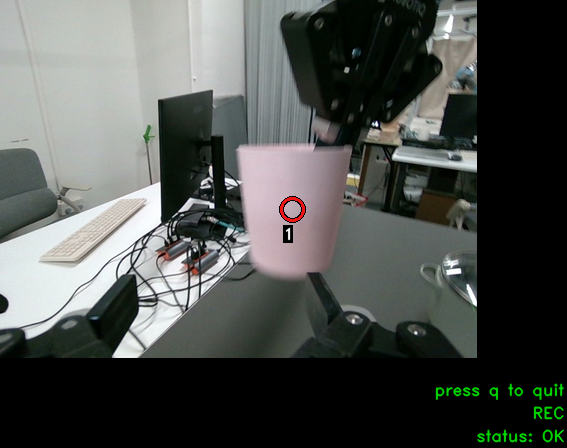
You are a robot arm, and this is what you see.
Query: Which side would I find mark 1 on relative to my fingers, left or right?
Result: Mark 1 lies to the gripper's right.
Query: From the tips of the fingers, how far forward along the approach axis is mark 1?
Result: Along where the gripper points, the separation between its tips and mark 1 is 2.0 inches.
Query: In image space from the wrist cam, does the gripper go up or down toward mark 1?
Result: In this camera frame, the fingers aim at mark 1 once they move up.
